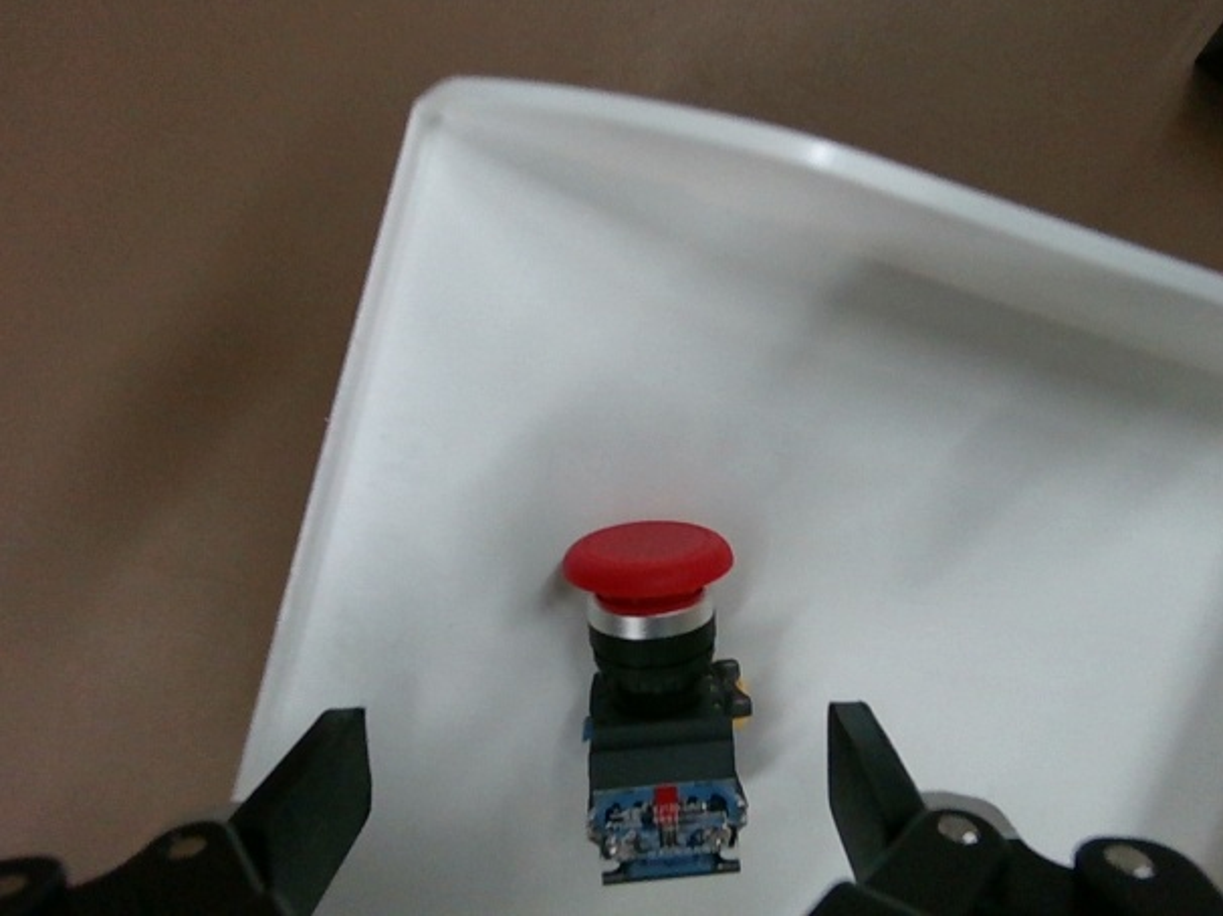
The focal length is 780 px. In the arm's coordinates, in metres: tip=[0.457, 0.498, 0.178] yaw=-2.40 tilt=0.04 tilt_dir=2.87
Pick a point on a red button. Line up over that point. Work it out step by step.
Red button: pixel (642, 567)
Where the gripper would land: (602, 663)
Offset right in the picture: about 0.010 m
Offset up in the picture: about 0.025 m
Picture right, in the arm's axes = (cos(yaw), sin(yaw)) = (cos(-2.40), sin(-2.40)) = (-0.737, -0.675)
Picture up, in the arm's axes = (-sin(yaw), cos(yaw)) = (0.675, -0.737)
Move = offset right * picture right + offset up * picture up = 0.010 * (-0.737, -0.675) + 0.025 * (0.675, -0.737) = (0.010, -0.025) m
Goal = tip + move = (0.457, 0.498) + (0.010, -0.025) = (0.467, 0.473) m
Distance to move = sqrt(0.010^2 + (-0.025)^2) = 0.027 m
Lined up already (within 0.02 m)? 0.027 >= 0.02, so no
